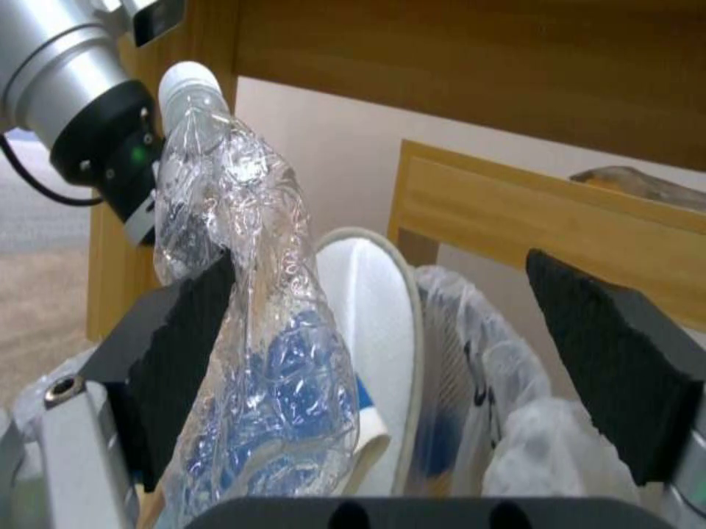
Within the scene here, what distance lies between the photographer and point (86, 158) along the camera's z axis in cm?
21.7

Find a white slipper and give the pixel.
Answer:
(367, 310)

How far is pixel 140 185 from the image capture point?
0.745 feet

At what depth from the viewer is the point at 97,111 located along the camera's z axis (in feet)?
0.70

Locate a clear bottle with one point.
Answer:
(243,295)
